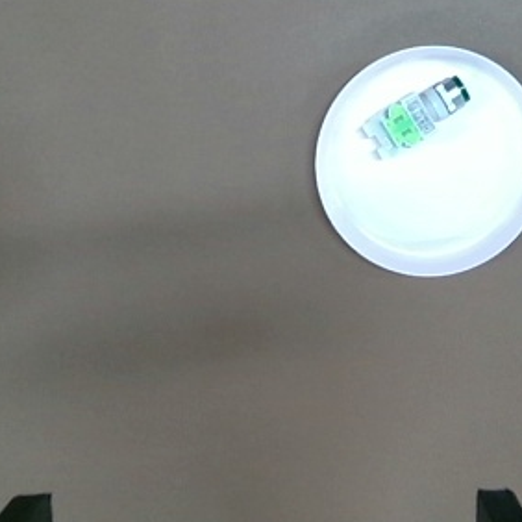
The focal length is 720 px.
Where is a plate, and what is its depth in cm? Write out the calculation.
Pixel: (430, 211)
Edges: (431, 47), (431, 274)
Apparent span = 274 - 47 = 227 px
Physical span ≈ 18.3 cm
Distance = focal length * physical span / apparent span = 720 * 18.3 / 227 = 58.0 cm
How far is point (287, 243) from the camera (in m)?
0.608
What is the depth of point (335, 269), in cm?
61.1
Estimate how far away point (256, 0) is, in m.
0.570
